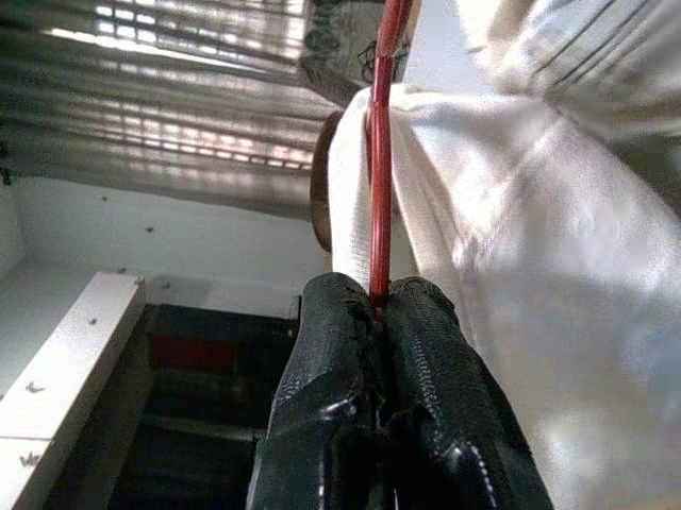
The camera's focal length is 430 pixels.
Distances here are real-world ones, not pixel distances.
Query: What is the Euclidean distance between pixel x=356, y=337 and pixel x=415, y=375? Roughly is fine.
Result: 1 centimetre.
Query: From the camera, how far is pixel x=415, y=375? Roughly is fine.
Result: 6 centimetres.
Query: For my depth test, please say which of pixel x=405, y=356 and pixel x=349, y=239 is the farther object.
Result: Pixel x=349, y=239.
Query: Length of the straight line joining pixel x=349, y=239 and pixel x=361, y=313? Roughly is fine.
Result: 5 centimetres.
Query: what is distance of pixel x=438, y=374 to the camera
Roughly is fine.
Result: 6 centimetres.
